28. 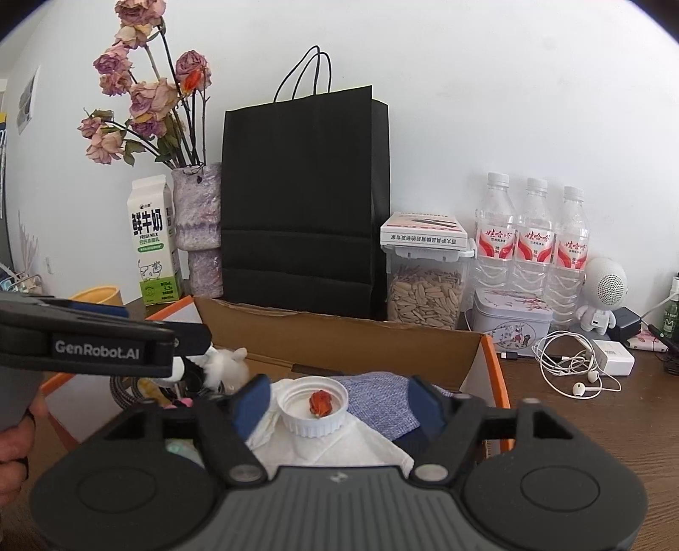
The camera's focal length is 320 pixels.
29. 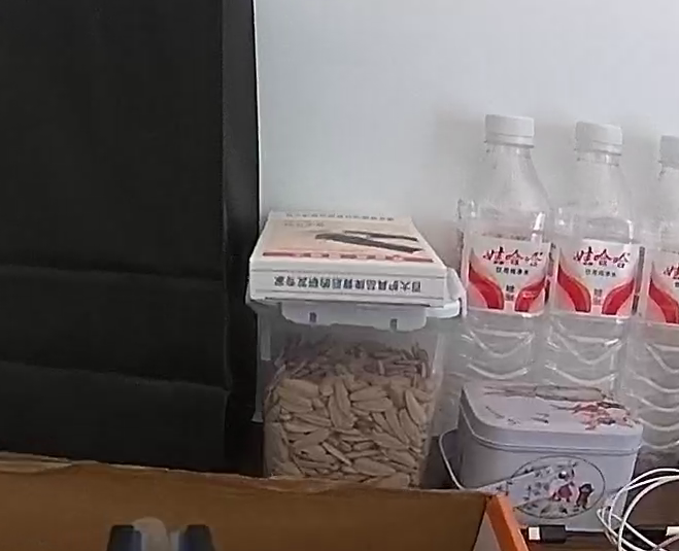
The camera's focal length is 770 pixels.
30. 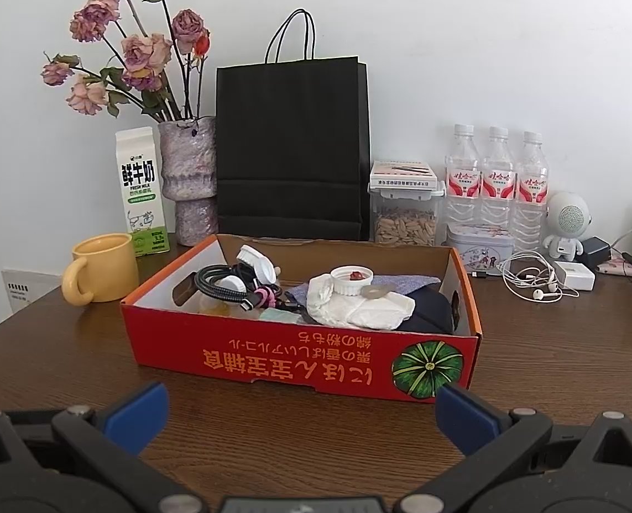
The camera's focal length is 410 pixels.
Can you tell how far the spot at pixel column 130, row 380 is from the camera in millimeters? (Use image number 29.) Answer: Approximately 435 millimetres
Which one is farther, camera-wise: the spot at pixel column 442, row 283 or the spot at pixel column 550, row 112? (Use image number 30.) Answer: The spot at pixel column 550, row 112
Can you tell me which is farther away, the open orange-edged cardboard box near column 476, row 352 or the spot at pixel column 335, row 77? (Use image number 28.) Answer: The spot at pixel column 335, row 77
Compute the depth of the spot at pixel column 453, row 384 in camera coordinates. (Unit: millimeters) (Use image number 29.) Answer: Approximately 478 millimetres
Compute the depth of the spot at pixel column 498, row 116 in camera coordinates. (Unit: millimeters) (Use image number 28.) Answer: Approximately 369 millimetres
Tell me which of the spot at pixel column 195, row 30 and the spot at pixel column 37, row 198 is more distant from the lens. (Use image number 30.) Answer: The spot at pixel column 37, row 198
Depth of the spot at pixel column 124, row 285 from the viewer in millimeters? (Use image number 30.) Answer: Approximately 542 millimetres
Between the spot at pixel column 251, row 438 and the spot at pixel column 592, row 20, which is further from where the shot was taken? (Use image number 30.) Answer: The spot at pixel column 592, row 20
